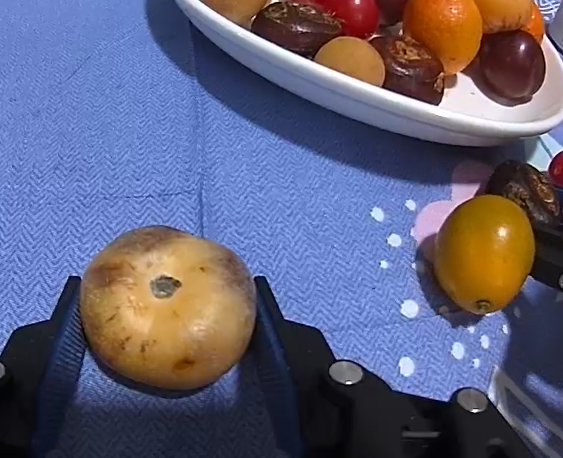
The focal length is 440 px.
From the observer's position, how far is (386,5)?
8.38 inches

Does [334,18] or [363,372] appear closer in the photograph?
[363,372]

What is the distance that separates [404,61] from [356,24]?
1.41 inches

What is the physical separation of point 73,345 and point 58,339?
0.014m

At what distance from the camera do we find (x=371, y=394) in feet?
0.260

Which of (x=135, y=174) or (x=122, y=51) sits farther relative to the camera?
(x=122, y=51)

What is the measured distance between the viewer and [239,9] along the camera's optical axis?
0.166m

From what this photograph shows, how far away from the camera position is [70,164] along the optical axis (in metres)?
0.145

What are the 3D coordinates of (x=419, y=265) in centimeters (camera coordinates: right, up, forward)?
(5.1, -1.4, 15.7)

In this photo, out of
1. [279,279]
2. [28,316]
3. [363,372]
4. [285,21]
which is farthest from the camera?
[285,21]

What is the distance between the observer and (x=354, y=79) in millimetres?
143

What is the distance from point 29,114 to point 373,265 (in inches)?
5.73

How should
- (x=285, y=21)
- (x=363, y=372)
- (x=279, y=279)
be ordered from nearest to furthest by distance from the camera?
1. (x=363, y=372)
2. (x=279, y=279)
3. (x=285, y=21)

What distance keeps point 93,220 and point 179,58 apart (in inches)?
3.82

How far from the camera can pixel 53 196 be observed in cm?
13.5

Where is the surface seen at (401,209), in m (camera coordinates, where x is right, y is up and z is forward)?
(0.048, 0.007, 0.169)

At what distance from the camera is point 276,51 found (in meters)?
0.144

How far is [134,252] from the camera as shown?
0.336 feet

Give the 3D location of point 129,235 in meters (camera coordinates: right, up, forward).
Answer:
(-0.039, -0.002, 0.109)

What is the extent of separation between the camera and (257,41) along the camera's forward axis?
145mm

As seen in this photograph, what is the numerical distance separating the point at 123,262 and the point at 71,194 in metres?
0.054

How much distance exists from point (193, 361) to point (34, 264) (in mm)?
64

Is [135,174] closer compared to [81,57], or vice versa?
[135,174]
